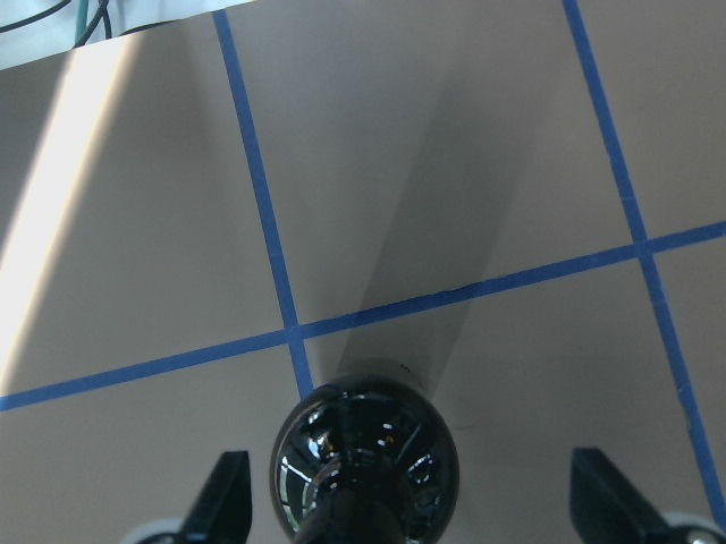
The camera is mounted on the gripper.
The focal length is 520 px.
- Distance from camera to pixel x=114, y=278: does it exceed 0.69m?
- nope
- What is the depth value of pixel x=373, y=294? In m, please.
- 0.353m
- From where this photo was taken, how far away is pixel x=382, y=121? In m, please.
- 0.362m
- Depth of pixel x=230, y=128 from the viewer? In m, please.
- 0.367m
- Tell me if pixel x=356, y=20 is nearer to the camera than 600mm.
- yep
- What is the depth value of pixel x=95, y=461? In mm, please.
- 352mm
